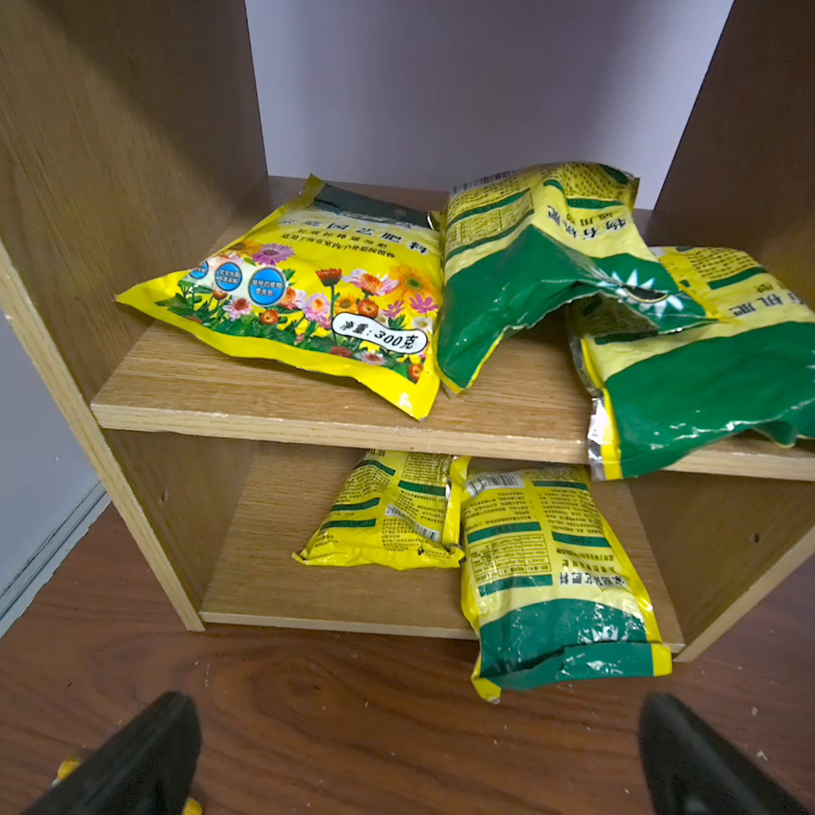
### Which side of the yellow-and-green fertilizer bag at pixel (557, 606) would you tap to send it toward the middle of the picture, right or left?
Right.

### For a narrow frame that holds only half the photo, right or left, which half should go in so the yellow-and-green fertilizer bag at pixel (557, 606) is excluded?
Left.

